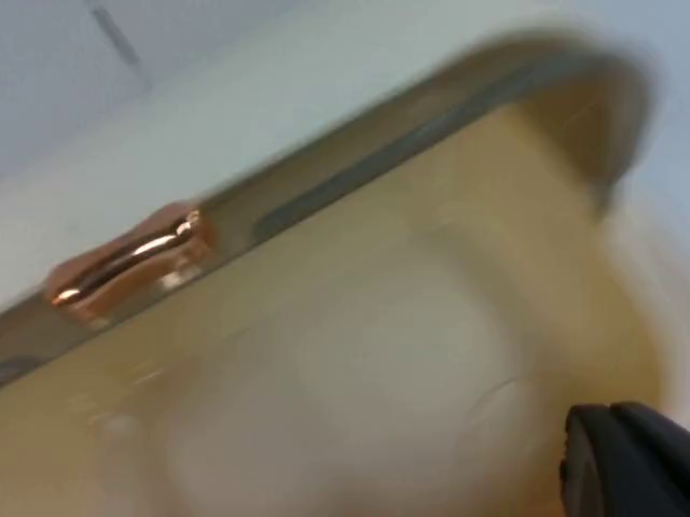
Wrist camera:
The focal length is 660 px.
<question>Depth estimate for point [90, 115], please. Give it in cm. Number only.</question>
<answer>42.6</answer>
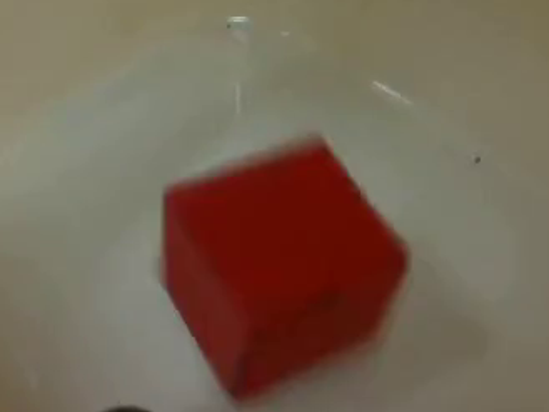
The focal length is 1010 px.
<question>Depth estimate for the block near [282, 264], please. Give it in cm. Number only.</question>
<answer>25.3</answer>
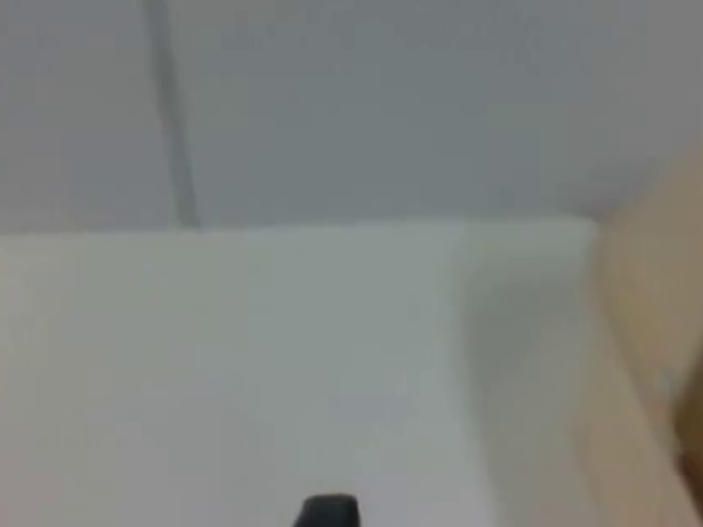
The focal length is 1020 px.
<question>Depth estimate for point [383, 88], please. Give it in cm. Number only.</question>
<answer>62.3</answer>
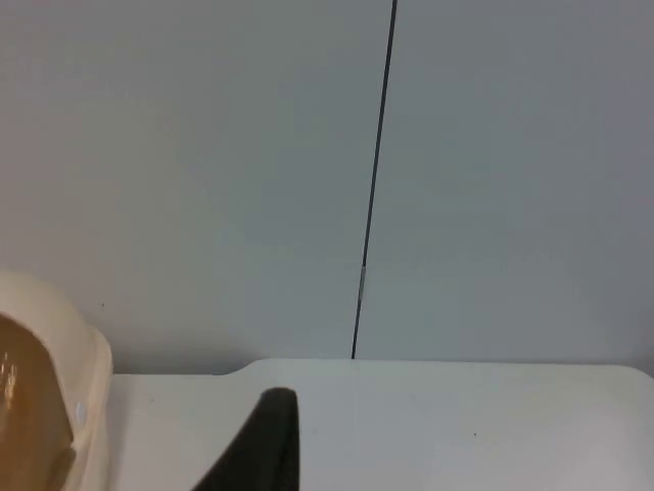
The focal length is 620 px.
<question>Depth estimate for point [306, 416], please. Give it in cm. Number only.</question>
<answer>69.2</answer>
